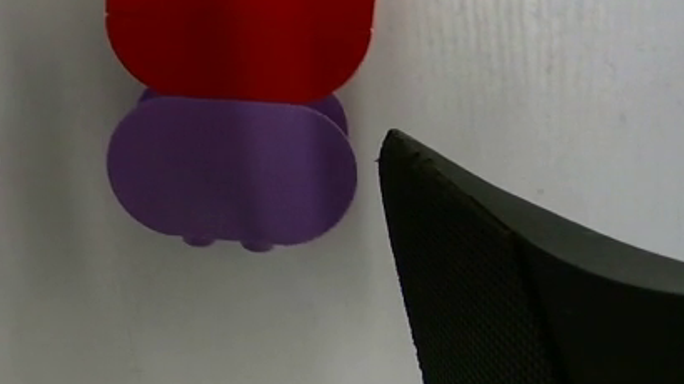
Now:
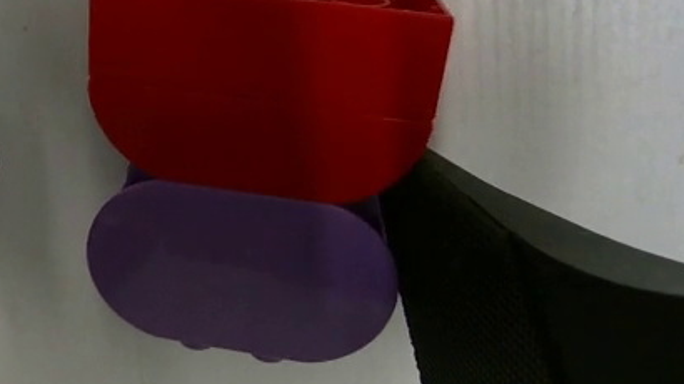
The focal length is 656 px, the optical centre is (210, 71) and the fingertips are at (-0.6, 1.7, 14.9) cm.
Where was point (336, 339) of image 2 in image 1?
[314, 220]
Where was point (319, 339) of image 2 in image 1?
[300, 222]
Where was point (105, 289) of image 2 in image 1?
[123, 195]
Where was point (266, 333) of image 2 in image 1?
[255, 223]
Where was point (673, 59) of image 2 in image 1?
out of view
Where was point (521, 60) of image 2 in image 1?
out of view
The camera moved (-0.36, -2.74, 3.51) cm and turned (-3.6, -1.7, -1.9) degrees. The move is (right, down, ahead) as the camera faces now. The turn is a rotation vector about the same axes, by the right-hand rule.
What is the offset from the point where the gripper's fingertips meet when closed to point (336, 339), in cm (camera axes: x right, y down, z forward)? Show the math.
Match in image 1: (314, 220)
Lens distortion: small
With the camera's turn undone = (314, 220) rotated by (3.6, 1.7, 1.9) degrees = (328, 181)
Disparity in y = 181 − 339 = -158 px
Pixels from centre = 181 − 71 = 110 px
Depth = (focal length × move down − pixels from centre × move ahead) ÷ disparity = (656 × (-2.74) − 110 × 3.51) ÷ (-158) = (-1797.44 − 386.1) ÷ (-158) = -2183.54 ÷ (-158) = 13.8 cm
Right of the camera = (x − centre x) × depth ÷ focal length = (336 − 210) × 13.8 ÷ 656 = 2.7 cm
Down from the camera = (y − centre y) × depth ÷ focal length = (339 − 71) × 13.8 ÷ 656 = 5.6 cm
Offset = (right, down, depth) − fingertips = (2.7, 5.6, 13.8) − (-0.6, 1.7, 14.9) = (3.3, 3.9, -1.1) cm
Between the fingers? maybe
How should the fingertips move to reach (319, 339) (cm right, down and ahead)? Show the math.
Match in image 1: (300, 222)
Lens distortion: small
With the camera's turn undone = (300, 222) rotated by (3.6, 1.7, 1.9) degrees = (314, 183)
Disparity in y = 183 − 339 = -156 px
Pixels from centre = 183 − 71 = 112 px
Depth = (focal length × move down − pixels from centre × move ahead) ÷ disparity = (656 × (-2.74) − 112 × 3.51) ÷ (-156) = (-1797.44 − 393.12) ÷ (-156) = -2190.56 ÷ (-156) = 14.0 cm
Right of the camera = (x − centre x) × depth ÷ focal length = (319 − 210) × 14.0 ÷ 656 = 2.3 cm
Down from the camera = (y − centre y) × depth ÷ focal length = (339 − 71) × 14.0 ÷ 656 = 5.7 cm
Offset = (right, down, depth) − fingertips = (2.3, 5.7, 14.0) − (-0.6, 1.7, 14.9) = (2.9, 4.0, -0.9) cm
Between the fingers? no
